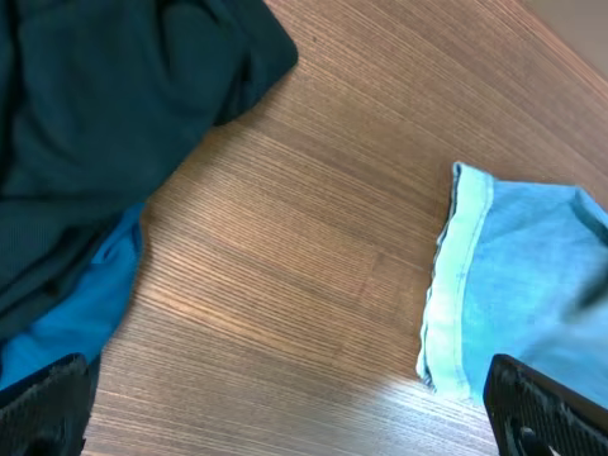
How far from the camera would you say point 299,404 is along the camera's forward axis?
293 mm

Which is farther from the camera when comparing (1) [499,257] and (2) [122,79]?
(1) [499,257]

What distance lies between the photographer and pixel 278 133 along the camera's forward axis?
0.294 meters

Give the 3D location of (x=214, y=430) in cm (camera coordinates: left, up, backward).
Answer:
(5.9, -13.4, -26.9)

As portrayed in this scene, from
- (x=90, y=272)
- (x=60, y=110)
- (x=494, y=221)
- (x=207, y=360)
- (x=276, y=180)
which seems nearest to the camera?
(x=60, y=110)

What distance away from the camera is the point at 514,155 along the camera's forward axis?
38.5 cm

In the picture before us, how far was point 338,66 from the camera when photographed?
316 millimetres

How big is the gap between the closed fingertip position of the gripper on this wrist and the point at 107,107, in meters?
0.162

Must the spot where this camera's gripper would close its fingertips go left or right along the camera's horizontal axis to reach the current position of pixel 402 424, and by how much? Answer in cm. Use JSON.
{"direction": "right", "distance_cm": 8.1}

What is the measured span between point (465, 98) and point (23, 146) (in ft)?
1.098

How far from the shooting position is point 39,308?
0.199 metres

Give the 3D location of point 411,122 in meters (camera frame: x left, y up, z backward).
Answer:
(-0.088, 0.087, -0.340)

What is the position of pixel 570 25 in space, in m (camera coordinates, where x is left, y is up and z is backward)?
(-0.256, 0.194, -0.399)

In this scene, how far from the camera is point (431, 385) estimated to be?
0.338 m

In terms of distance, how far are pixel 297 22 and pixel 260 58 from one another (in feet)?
0.256

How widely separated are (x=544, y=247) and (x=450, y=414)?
174 mm

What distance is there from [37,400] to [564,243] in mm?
433

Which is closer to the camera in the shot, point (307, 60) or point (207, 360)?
point (207, 360)

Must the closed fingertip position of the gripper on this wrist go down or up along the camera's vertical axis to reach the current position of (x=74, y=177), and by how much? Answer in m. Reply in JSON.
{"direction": "up", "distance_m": 0.057}

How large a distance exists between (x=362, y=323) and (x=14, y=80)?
0.853 feet

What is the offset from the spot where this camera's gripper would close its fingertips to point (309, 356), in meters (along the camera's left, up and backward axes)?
(-0.008, -0.059, -0.202)

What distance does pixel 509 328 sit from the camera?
0.360 meters

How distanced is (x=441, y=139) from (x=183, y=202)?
8.71 inches

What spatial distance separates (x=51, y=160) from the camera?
0.183 m

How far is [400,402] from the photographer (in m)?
0.326

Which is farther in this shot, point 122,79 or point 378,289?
point 378,289

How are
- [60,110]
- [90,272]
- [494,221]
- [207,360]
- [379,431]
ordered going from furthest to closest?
[494,221] > [379,431] > [207,360] > [90,272] > [60,110]
